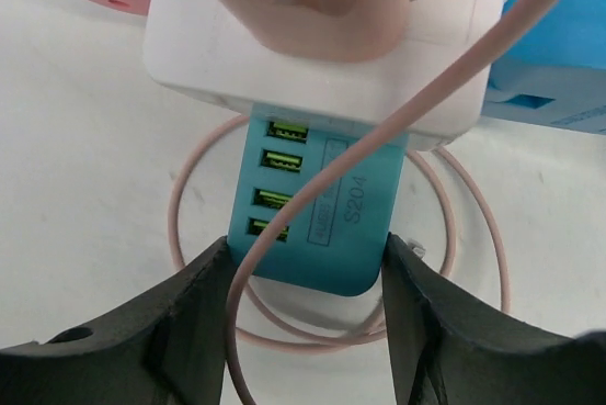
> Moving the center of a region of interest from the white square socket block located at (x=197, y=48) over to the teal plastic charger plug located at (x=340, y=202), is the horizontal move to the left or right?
right
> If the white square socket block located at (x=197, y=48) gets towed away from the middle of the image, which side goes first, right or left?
left
